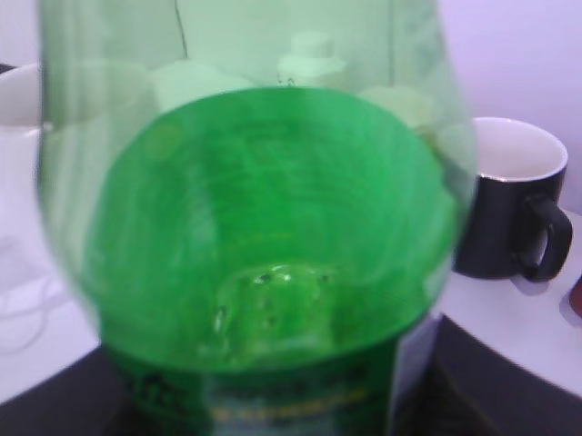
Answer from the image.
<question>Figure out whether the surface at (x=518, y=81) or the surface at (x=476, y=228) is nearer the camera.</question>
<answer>the surface at (x=476, y=228)</answer>
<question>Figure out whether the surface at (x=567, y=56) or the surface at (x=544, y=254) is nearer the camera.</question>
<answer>the surface at (x=544, y=254)</answer>
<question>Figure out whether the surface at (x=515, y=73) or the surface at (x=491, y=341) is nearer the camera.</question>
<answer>the surface at (x=491, y=341)</answer>
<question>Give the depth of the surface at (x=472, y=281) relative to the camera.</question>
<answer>15.0 inches</answer>
